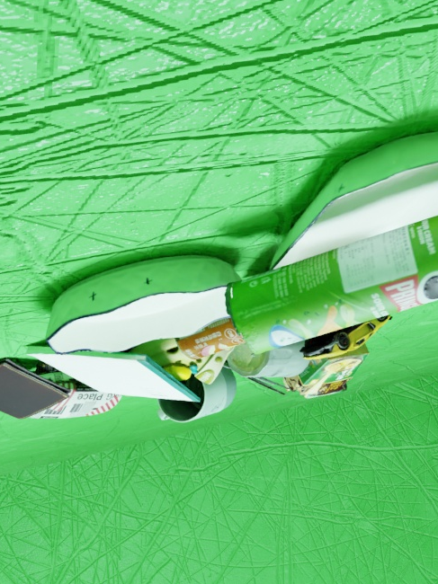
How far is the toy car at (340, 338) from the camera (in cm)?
111.6
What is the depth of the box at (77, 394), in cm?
116.6
